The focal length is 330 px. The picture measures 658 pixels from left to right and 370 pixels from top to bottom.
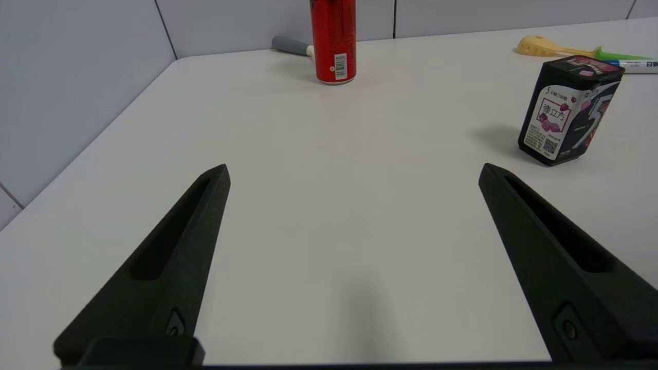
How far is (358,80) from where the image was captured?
0.468 metres

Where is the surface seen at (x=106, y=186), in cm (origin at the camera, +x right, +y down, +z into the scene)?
(-22.4, -0.3, 32.3)

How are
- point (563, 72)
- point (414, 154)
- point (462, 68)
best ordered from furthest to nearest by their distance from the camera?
point (462, 68) → point (414, 154) → point (563, 72)

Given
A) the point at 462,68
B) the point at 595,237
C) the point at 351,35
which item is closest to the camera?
the point at 595,237

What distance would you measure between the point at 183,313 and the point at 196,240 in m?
0.019

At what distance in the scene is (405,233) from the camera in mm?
247

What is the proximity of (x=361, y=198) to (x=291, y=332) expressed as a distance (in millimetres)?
124

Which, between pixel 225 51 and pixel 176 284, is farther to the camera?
pixel 225 51

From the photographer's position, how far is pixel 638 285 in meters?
0.070

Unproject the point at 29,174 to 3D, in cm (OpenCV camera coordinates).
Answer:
(-29.3, -1.4, 31.6)

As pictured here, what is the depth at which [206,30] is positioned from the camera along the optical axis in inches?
23.11

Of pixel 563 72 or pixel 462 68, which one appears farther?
pixel 462 68

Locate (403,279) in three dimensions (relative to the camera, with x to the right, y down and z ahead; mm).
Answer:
(46, 59, 218)

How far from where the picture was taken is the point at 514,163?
0.299 meters

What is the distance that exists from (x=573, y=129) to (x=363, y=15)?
1.386 feet

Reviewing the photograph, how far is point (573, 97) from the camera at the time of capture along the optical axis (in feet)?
0.825

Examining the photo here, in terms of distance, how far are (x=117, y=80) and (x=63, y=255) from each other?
0.952 feet

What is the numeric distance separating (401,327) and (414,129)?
0.730 ft

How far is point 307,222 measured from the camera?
26.4 centimetres

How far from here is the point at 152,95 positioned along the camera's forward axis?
490 mm

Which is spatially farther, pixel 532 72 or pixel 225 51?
pixel 225 51

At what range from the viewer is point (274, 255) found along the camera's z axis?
0.242m

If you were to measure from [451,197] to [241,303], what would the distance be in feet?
0.590
